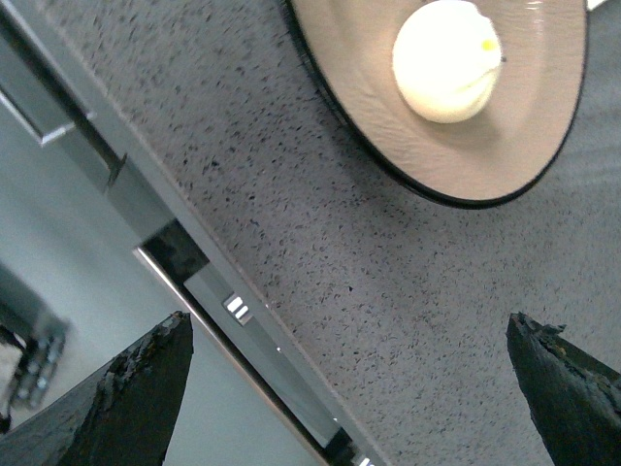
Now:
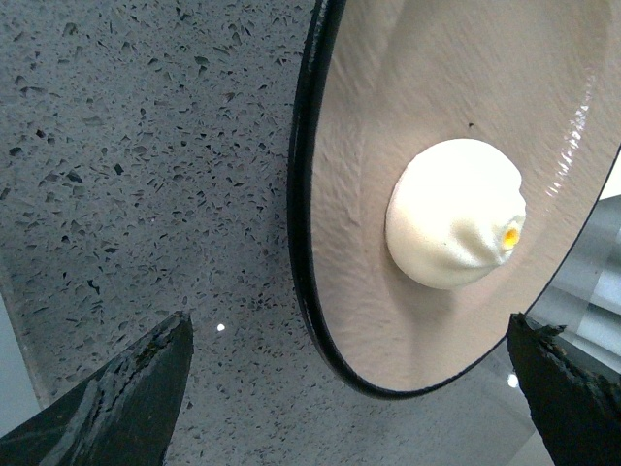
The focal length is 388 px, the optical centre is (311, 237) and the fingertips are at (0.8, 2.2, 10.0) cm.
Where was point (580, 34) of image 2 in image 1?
out of view
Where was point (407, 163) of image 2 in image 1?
[391, 51]
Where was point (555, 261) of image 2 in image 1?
[576, 54]
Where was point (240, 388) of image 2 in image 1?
[379, 268]
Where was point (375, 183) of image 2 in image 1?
[376, 75]
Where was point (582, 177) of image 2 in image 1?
out of view
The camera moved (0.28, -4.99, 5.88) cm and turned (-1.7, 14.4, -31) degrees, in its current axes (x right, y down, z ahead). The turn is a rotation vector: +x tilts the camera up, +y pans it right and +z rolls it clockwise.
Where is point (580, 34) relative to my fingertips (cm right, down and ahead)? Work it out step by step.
Match in image 1: out of view, so can't triangulate
Depth ≈ 17.9 cm
Right of the camera ≈ 12.6 cm
Down from the camera ≈ -9.5 cm
Offset = (right, down, depth) - fingertips = (12.6, -9.5, 17.9) - (0.8, 2.2, 10.0) = (11.8, -11.7, 7.9) cm
If I closed now, would that point be between the fingertips? no
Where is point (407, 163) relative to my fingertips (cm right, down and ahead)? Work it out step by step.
Match in image 1: (391, 51)
Lens distortion: small
With the camera's turn undone = (391, 51) rotated by (1.7, -14.4, 31) degrees = (381, 87)
Parallax in y = 87 - 163 = -76 px
Pixels from centre = 87 - 237 = -150 px
Depth = (focal length * move down - pixels from centre * move ahead) / parallax = (388 * (-4.99) - (-150) * 5.88) / (-76) = (-1936.12 - (-882)) / (-76) = -1054.12 / (-76) = 13.9 cm
Right of the camera = (x - centre x) * depth / focal length = (407 - 311) * 13.9 / 388 = 3.4 cm
Down from the camera = (y - centre y) * depth / focal length = (163 - 237) * 13.9 / 388 = -2.7 cm
Offset = (right, down, depth) - fingertips = (3.4, -2.7, 13.9) - (0.8, 2.2, 10.0) = (2.6, -4.9, 3.9) cm
If I closed now, would that point be between the fingertips? no
